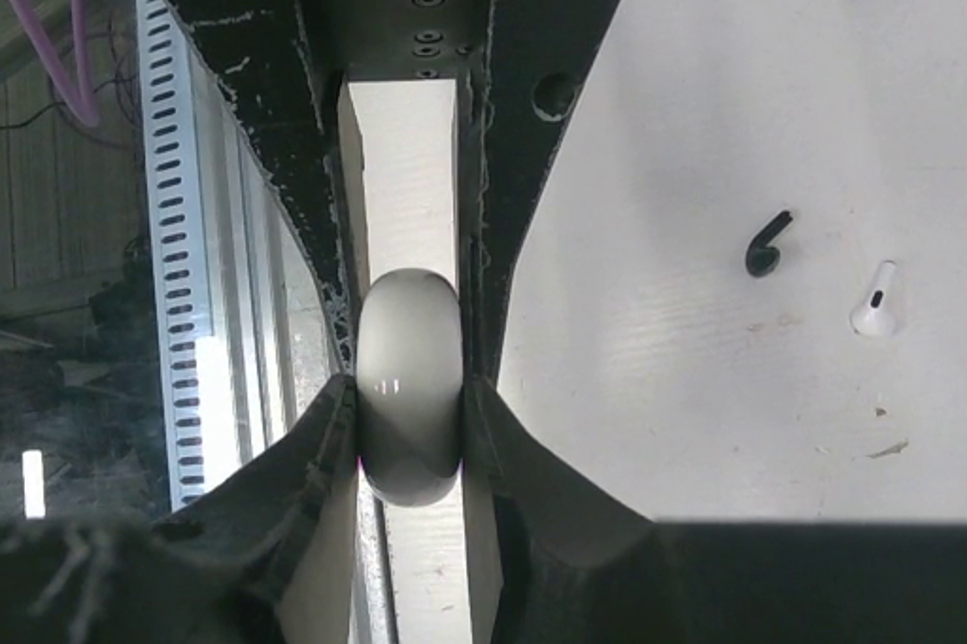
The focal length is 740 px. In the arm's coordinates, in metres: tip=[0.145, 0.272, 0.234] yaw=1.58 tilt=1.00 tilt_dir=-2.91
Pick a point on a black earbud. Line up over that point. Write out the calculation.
Black earbud: at (763, 257)
Spot straight below the gripper: (413, 388)
Offset right in the picture ≈ 0.090 m
Offset up in the picture ≈ 0.053 m
Picture right, in the arm's axes = (cos(yaw), sin(yaw)) = (cos(1.58), sin(1.58)) = (-0.009, 1.000)
Picture up, in the arm's axes = (-sin(yaw), cos(yaw)) = (-1.000, -0.009)
Move = offset right × picture right + offset up × picture up = 0.090 × (-0.009, 1.000) + 0.053 × (-1.000, -0.009) = (-0.054, 0.090) m
New position = tip + move = (0.145, 0.272) + (-0.054, 0.090) = (0.091, 0.362) m
Length of the move = √((-0.054)² + 0.090²) = 0.105 m
Already lined up (within 0.02 m)? 0.105 ≥ 0.02, so no
